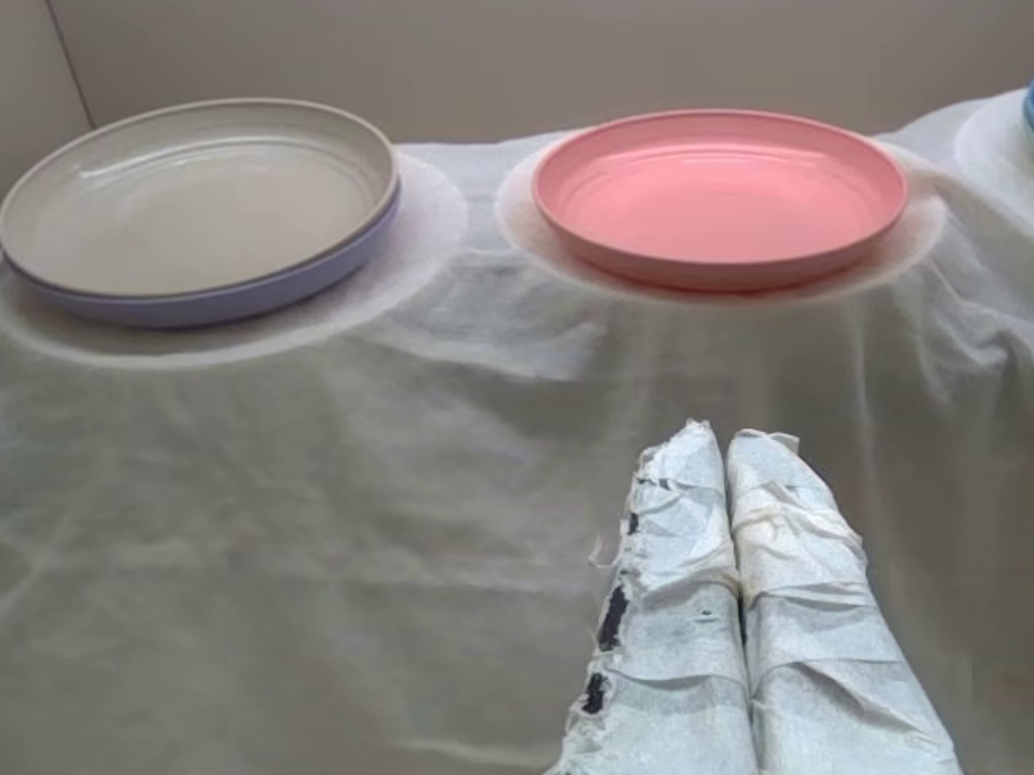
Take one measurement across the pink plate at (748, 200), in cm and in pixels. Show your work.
Real size ≈ 19.4 cm
Edge pixels: (536, 200), (906, 200)
Size in pixels = 906 - 536 = 370 px
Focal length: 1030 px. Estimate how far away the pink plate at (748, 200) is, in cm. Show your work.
Distance = focal length × real size / size in pixels = 1030 × 19.4 / 370 = 54.0 cm
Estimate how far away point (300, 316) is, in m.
0.484
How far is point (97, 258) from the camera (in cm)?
50.1
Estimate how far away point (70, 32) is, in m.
0.670
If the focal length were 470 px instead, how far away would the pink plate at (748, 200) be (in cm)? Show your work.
Distance = focal length × real size / size in pixels = 470 × 19.4 / 370 = 24.6 cm
